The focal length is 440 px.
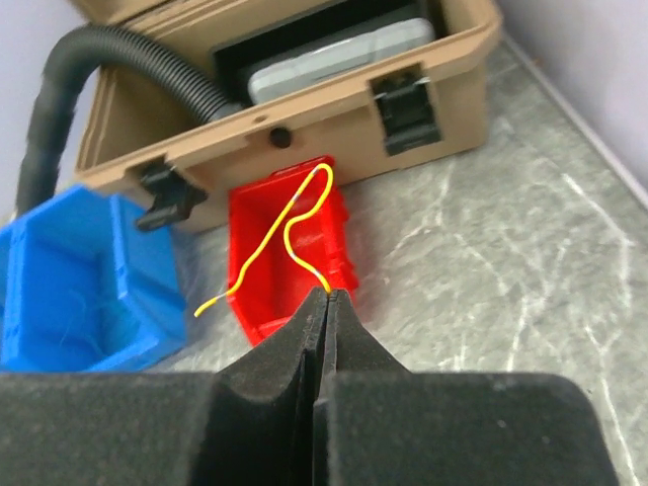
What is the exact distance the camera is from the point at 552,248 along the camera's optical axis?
0.43 m

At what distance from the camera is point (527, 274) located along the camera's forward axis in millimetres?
428

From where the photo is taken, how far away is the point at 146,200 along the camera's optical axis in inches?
20.35

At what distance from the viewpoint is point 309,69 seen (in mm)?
457

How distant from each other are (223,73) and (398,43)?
252 millimetres

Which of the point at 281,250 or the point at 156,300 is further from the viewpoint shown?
the point at 281,250

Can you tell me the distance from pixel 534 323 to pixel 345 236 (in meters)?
0.23

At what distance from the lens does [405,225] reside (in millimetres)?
502

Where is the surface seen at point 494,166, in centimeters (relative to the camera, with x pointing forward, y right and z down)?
(49.4, 19.6, -8.8)

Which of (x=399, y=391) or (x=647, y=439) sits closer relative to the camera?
(x=399, y=391)

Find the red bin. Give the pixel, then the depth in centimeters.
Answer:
(257, 304), 48.4 centimeters

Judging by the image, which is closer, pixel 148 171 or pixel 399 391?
pixel 399 391

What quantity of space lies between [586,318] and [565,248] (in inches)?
2.86

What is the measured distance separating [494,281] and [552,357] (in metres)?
0.09

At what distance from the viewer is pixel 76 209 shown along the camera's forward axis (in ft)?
1.95

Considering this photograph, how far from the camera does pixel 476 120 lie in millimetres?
460

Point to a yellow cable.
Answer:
(286, 234)

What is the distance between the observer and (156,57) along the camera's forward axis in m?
0.50

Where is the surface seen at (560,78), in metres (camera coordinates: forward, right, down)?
(0.533, 0.297, -0.207)
